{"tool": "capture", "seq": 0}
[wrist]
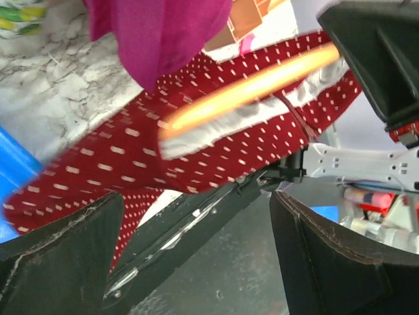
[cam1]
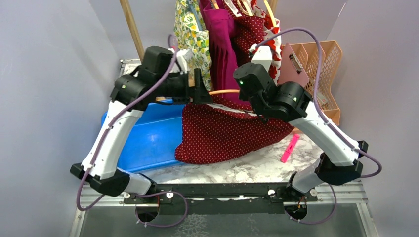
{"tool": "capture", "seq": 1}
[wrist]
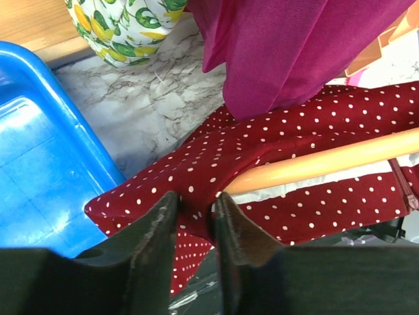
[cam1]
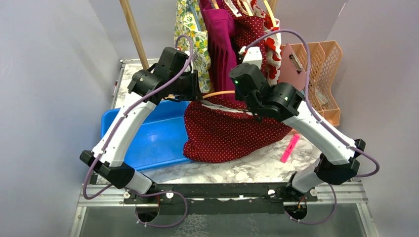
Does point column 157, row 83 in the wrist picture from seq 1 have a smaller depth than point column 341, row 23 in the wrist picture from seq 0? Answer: no
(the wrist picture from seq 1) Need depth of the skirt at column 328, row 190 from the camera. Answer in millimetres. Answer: 205
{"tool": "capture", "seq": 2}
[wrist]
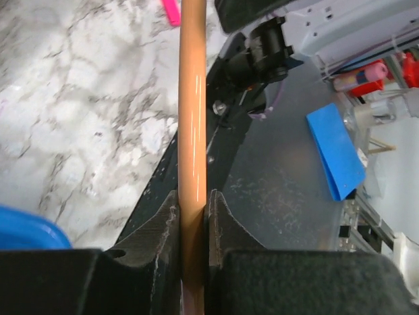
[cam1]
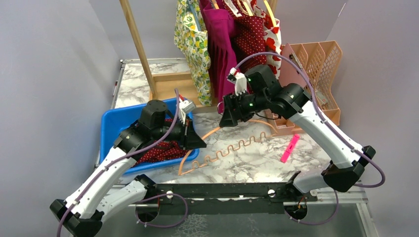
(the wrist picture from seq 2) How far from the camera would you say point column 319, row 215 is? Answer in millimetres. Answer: 681
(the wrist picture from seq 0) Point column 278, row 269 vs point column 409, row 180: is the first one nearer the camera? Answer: no
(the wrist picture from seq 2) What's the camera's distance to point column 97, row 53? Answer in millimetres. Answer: 399
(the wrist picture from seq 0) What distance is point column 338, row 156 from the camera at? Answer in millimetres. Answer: 506
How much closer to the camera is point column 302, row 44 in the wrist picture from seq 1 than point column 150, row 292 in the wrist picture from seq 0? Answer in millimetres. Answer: 388
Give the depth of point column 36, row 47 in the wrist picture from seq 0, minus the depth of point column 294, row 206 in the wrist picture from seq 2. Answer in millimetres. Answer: -219
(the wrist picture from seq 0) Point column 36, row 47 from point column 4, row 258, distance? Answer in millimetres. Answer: 433
